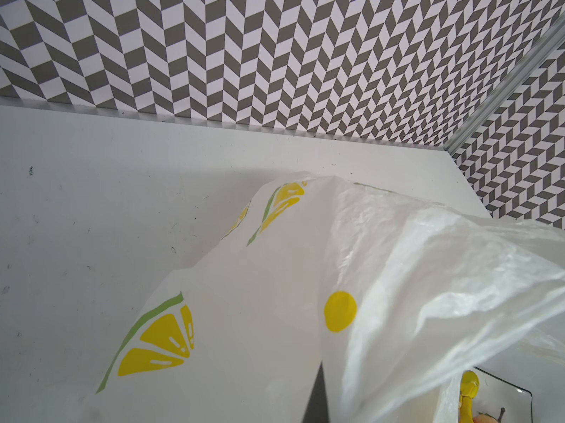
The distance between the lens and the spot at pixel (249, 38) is thirty-eight centimetres.
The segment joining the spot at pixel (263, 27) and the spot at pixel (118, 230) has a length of thirty-three centimetres.
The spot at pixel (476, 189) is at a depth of sixty-five centimetres.
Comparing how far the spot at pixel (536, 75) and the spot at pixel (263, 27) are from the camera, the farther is the spot at pixel (536, 75).
